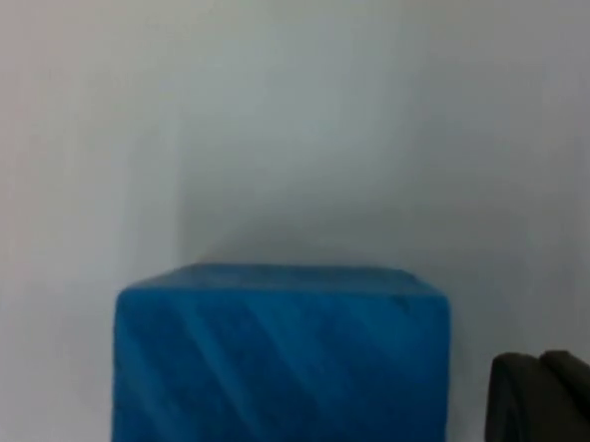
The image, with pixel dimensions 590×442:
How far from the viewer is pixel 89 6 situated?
0.470 ft

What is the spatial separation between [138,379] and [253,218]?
2.29 inches

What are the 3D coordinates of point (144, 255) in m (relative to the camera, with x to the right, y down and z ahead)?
(-0.035, 0.008, 0.142)

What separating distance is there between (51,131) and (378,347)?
9.7 centimetres

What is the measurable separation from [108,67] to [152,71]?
0.034 ft

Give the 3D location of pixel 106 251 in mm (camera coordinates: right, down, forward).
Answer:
(-44, 7, 143)

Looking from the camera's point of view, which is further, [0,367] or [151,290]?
[0,367]

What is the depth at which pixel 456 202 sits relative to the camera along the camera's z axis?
138mm

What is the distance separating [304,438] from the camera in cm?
8.8

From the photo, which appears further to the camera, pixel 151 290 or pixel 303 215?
pixel 303 215

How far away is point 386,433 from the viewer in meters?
0.09

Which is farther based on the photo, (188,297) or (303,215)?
(303,215)

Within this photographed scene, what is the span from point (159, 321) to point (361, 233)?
0.06 m

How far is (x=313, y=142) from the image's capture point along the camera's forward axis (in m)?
0.14

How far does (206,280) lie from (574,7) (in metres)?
0.10

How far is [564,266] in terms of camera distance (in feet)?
0.45

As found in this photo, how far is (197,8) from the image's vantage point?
142mm

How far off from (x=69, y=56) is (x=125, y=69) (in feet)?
0.04

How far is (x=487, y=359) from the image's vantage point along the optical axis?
0.14 meters

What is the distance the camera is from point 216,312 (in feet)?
0.29

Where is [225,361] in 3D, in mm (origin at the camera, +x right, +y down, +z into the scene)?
(-10, 21, 89)
